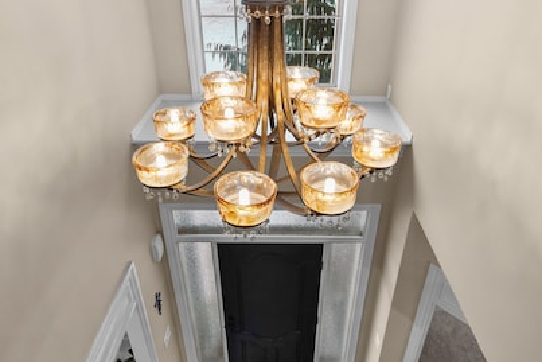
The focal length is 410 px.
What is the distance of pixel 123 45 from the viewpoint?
2.61 metres

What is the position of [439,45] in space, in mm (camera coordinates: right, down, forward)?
(990, -801, 2319)

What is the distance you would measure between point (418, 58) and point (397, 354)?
252 cm

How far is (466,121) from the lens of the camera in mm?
2015

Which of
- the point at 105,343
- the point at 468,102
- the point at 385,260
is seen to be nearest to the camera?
the point at 468,102

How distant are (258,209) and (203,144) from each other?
5.97 ft

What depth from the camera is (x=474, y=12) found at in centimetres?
190

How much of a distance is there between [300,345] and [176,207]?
225 cm

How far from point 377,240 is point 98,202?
2359mm

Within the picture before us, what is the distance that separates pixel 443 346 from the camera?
3.74 m

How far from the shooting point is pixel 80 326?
2.21m

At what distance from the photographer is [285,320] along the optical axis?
4.52 m

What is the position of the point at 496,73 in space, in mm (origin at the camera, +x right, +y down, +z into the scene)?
(989, -472, 1727)

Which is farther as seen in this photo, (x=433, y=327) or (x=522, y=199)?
(x=433, y=327)

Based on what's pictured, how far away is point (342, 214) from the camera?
1.51 metres

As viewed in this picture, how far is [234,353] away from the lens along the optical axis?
186 inches

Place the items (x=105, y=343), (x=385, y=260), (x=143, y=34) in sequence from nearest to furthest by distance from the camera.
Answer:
(x=105, y=343) → (x=143, y=34) → (x=385, y=260)

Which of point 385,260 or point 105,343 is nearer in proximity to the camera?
point 105,343

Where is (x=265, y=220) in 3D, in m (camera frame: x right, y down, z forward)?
(-0.02, 0.13, 1.47)

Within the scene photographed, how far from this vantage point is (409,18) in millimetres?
2785

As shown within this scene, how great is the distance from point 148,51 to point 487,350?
114 inches

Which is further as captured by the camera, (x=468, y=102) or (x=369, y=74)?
(x=369, y=74)

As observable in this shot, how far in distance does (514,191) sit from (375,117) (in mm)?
1704
